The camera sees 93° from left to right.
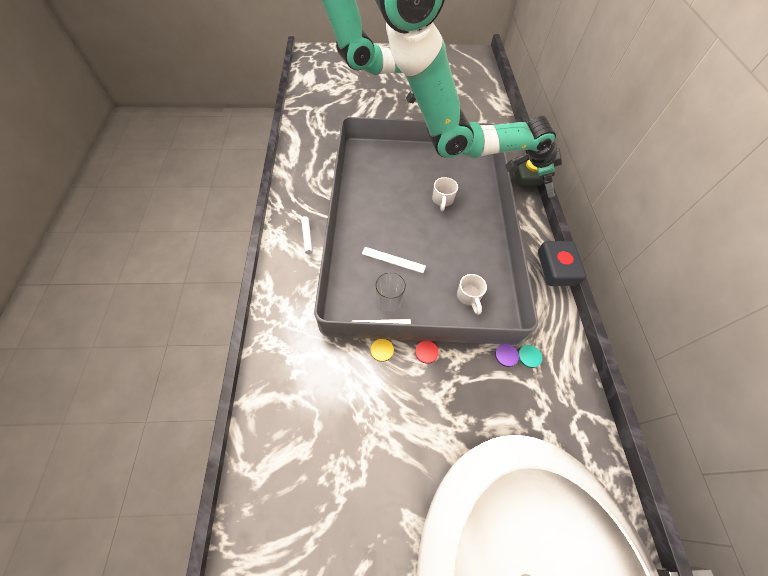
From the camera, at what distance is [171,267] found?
6.529ft

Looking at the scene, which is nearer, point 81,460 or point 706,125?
point 706,125

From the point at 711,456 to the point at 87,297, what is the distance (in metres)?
2.59

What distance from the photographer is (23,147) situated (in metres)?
1.95

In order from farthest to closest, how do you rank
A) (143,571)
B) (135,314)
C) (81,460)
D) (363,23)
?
(363,23) > (135,314) > (81,460) > (143,571)

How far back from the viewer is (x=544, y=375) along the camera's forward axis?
2.874 feet

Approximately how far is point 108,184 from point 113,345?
44.58 inches

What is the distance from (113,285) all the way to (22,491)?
94.6 centimetres

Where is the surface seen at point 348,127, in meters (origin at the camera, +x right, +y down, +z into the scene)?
(-0.119, -0.537, 1.225)

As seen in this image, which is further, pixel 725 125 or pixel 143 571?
pixel 143 571

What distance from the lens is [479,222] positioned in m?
1.10

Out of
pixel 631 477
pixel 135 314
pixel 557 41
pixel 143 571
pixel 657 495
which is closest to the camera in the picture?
pixel 657 495

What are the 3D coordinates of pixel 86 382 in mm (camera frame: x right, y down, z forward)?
(-1356, 431, 1671)

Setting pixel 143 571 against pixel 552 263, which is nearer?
pixel 552 263

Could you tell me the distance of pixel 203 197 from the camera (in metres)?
2.25

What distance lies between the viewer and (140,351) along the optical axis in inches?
68.92

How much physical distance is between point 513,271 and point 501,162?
37.9cm

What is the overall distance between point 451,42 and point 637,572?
2.68 meters

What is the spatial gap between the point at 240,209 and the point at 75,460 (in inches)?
56.44

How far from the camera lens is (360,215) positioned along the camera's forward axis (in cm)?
109.6

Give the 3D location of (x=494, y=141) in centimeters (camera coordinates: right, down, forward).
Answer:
(25.1, -33.3, 83.3)

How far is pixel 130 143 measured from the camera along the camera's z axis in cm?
246.8

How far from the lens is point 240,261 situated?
202.2 cm
